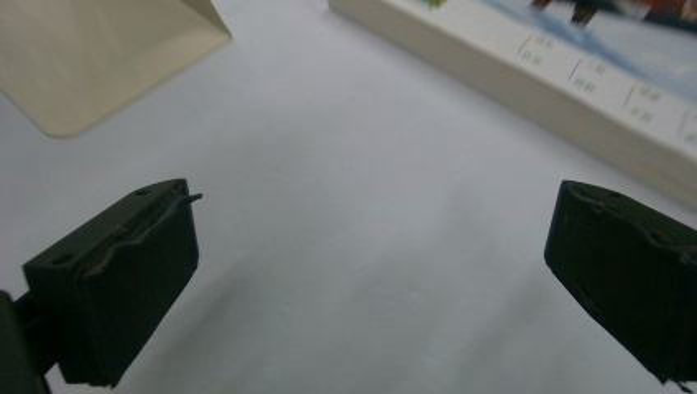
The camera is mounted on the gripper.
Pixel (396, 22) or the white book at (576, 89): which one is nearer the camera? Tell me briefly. The white book at (576, 89) is nearer the lens.
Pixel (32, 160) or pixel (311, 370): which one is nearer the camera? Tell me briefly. Pixel (311, 370) is nearer the lens.
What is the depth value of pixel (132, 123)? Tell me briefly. That's 0.14 m.
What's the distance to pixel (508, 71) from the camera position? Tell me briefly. It's 0.15 m away.
